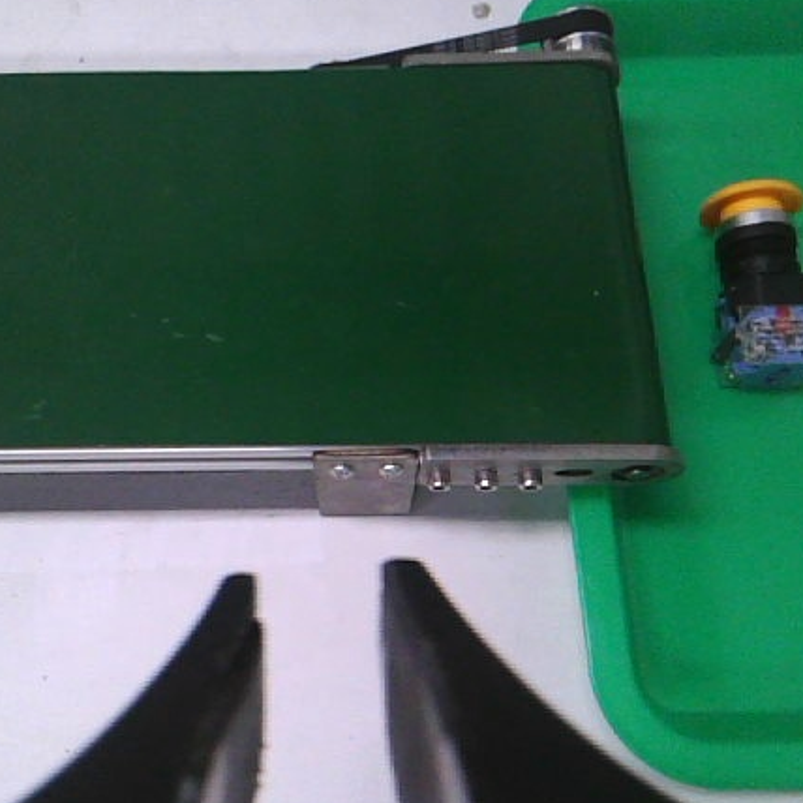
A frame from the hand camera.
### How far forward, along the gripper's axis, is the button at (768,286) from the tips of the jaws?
0.234 metres.

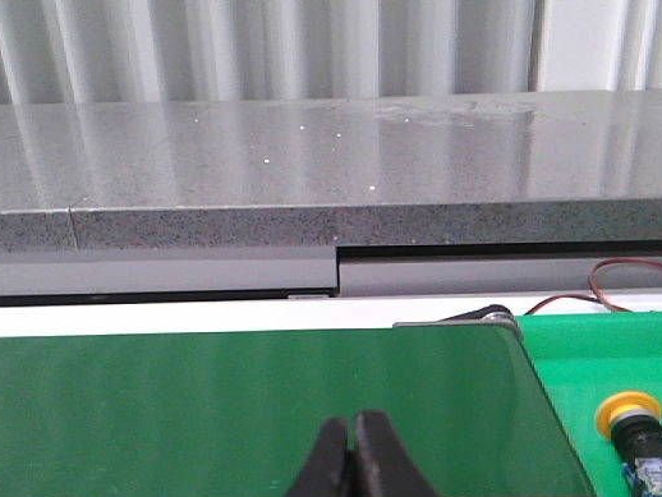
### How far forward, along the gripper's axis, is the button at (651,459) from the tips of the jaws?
0.184 metres.

